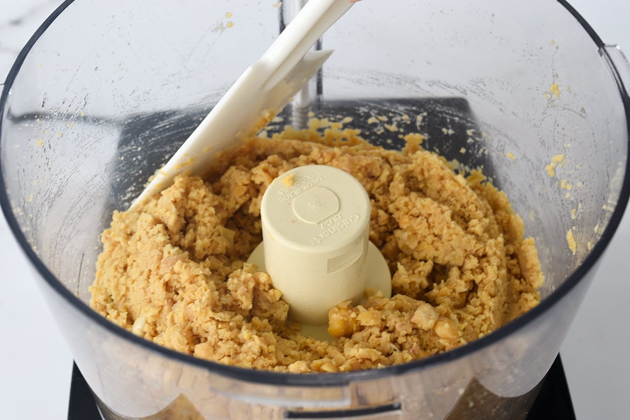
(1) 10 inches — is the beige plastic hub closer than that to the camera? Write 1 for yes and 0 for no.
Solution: 0
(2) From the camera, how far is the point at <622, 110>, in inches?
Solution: About 15.0 inches.
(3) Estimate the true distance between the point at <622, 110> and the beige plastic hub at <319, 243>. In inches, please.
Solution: About 4.9 inches.
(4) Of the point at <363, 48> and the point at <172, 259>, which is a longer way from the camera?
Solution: The point at <363, 48>.
